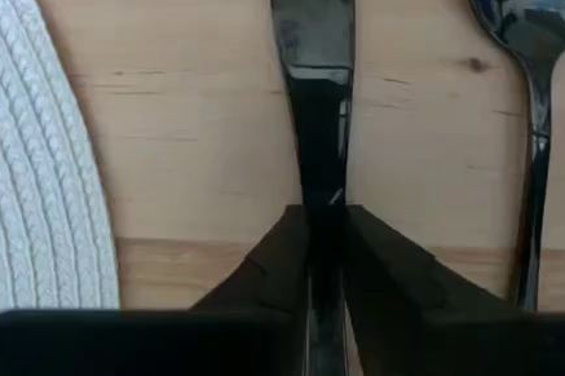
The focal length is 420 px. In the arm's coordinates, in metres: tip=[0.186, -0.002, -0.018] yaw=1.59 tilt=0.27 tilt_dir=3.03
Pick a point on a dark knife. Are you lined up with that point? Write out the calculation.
Dark knife: at (308, 32)
Where the gripper would land: (323, 221)
Offset right in the image ≈ -0.004 m
Offset up in the image ≈ 0.047 m
Image right, in the arm's axes = (cos(yaw), sin(yaw)) = (cos(1.59), sin(1.59)) = (-0.019, 1.000)
Image up, in the arm's axes = (-sin(yaw), cos(yaw)) = (-1.000, -0.019)
Move = offset right · image right + offset up · image up = -0.004 · (-0.019, 1.000) + 0.047 · (-1.000, -0.019) = (-0.047, -0.005) m
Goal = tip + move = (0.186, -0.002) + (-0.047, -0.005) = (0.139, -0.007) m
Length of the move = √((-0.047)² + (-0.005)²) = 0.047 m
Lined up (within 0.02 m)? 0.047 ≥ 0.02, so no
